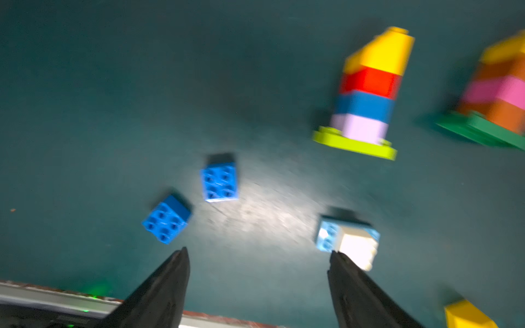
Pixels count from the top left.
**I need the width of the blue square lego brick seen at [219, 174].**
about 33 mm

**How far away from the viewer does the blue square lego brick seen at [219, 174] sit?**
about 179 mm

